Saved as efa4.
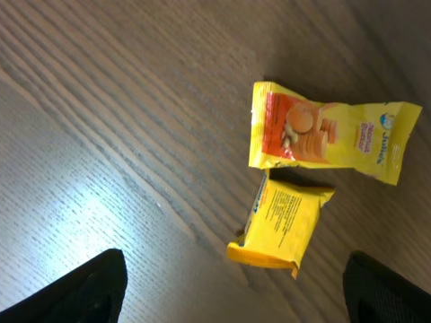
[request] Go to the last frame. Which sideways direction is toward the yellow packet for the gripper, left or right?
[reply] Right.
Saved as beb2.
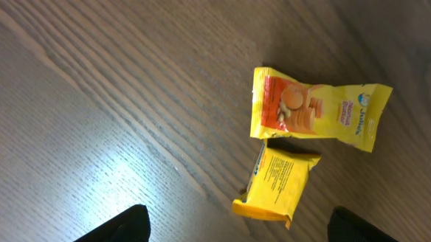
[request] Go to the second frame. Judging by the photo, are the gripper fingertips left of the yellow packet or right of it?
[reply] Left.
